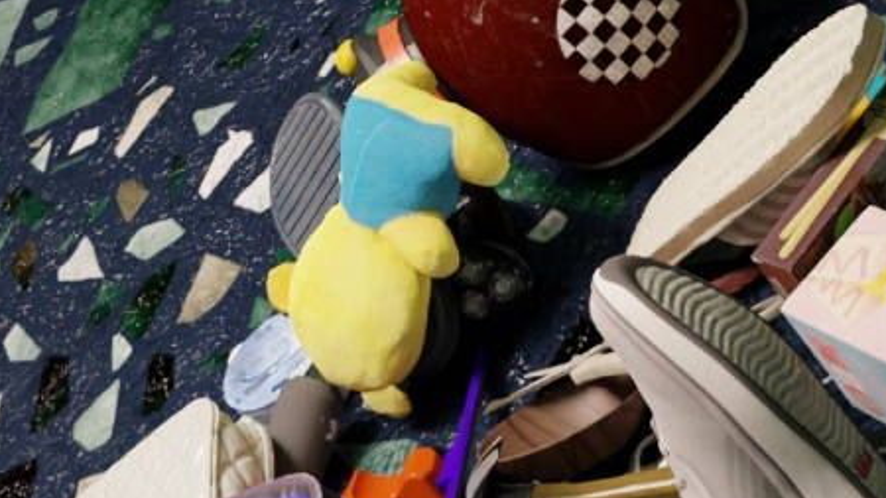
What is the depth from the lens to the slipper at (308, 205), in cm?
131.0
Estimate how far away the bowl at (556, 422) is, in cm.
109.2
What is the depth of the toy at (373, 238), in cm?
119.2
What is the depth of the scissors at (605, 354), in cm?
110.2
